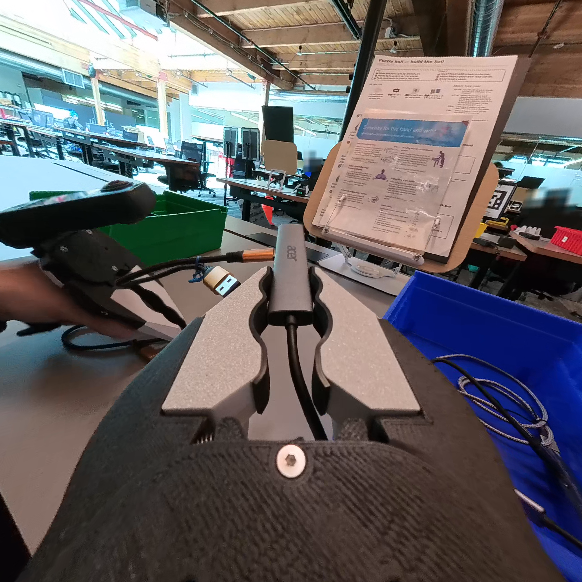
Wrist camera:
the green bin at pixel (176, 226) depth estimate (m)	0.468
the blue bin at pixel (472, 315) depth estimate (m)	0.364
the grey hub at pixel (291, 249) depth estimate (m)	0.151
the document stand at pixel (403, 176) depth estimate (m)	0.508
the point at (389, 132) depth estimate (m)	0.531
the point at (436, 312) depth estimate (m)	0.389
